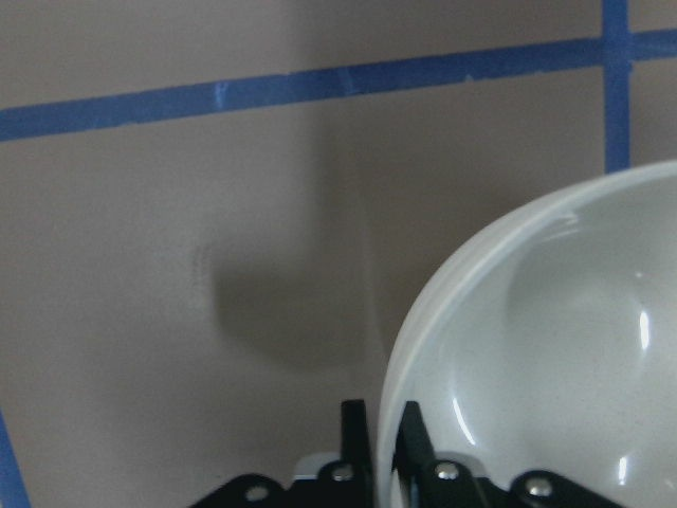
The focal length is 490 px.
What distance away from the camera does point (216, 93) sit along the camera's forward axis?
16.0 cm

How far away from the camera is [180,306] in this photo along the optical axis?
17.3 centimetres

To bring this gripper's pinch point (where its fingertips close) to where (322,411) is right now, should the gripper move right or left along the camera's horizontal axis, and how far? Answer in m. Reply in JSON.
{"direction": "left", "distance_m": 0.020}

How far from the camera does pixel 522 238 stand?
168 mm

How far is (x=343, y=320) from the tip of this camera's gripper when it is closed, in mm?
41

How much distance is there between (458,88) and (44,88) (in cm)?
13.5

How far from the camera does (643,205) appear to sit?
16.5 centimetres

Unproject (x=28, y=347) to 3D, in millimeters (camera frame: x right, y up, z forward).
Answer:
(-109, -32, 170)

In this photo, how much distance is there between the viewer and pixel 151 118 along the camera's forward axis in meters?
0.160

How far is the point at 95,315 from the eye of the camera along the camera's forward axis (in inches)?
6.72

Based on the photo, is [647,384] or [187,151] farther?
[647,384]

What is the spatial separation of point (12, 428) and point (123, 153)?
0.106 meters

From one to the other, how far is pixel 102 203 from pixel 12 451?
0.318 feet

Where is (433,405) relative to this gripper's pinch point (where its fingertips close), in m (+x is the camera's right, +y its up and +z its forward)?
(0.022, 0.002, 0.022)

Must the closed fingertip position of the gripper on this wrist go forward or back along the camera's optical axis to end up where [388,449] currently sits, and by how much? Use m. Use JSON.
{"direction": "back", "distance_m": 0.021}

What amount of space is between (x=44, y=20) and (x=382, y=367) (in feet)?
0.529

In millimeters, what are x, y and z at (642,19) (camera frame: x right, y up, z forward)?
(106, 83, 172)

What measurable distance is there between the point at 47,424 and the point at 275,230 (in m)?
0.108

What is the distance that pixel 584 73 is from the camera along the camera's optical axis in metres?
0.173

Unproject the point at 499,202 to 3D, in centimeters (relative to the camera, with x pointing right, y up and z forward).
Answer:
(5.8, 1.9, 17.9)

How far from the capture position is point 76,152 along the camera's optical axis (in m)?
0.159

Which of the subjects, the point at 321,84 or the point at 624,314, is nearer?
the point at 321,84

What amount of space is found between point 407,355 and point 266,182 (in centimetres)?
7.4

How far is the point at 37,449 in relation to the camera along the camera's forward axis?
177 millimetres
